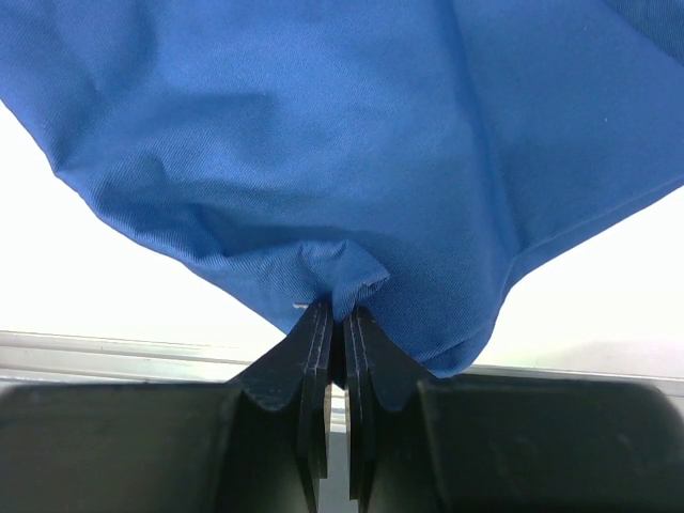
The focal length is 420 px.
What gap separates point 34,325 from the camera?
13.93 inches

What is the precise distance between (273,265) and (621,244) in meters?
0.203

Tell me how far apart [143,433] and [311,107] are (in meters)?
0.136

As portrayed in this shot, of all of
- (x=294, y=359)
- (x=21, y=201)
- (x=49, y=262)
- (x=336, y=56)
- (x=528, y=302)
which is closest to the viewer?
(x=294, y=359)

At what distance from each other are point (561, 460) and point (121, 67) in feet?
0.586

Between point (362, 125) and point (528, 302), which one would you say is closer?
point (362, 125)

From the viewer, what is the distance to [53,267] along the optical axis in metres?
0.316

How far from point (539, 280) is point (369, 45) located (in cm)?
18.1

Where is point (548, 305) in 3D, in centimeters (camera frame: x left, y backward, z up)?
(-13.1, -26.2, -3.1)

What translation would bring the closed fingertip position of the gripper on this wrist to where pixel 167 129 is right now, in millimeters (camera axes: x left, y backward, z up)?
(59, -1, 64)

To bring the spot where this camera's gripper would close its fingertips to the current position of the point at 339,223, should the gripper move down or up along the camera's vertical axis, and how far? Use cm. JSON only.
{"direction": "up", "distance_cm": 3.0}

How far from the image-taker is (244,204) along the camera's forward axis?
15.9cm

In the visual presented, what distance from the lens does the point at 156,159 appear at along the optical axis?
0.152 meters

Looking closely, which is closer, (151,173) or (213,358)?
(151,173)

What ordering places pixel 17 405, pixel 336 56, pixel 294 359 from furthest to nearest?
pixel 336 56 → pixel 294 359 → pixel 17 405

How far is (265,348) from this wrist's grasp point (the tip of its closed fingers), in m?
0.191

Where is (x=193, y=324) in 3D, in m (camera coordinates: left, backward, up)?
(0.112, -0.322, -0.053)

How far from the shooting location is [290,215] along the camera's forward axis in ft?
0.521

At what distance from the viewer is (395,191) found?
0.152 metres

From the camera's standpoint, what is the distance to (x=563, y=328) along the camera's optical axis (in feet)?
0.883

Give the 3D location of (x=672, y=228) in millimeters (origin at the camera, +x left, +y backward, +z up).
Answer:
(-180, -225, 15)

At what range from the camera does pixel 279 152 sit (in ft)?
0.501

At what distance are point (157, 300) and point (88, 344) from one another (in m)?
0.096

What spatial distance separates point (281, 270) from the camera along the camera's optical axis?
0.149 meters

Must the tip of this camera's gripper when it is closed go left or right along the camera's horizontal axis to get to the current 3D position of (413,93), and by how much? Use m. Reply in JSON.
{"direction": "right", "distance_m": 0.028}

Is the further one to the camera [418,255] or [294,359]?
[418,255]

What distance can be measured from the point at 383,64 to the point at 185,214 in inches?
3.56
